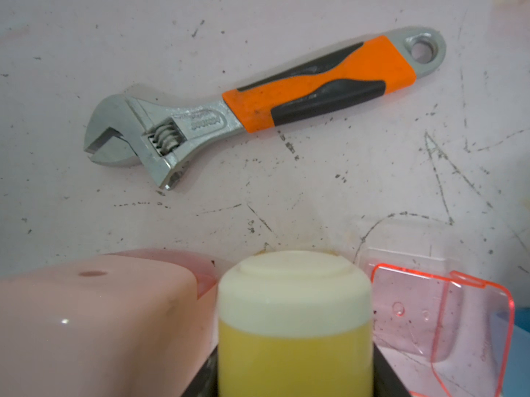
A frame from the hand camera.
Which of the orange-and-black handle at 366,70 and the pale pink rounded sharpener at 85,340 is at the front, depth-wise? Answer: the pale pink rounded sharpener
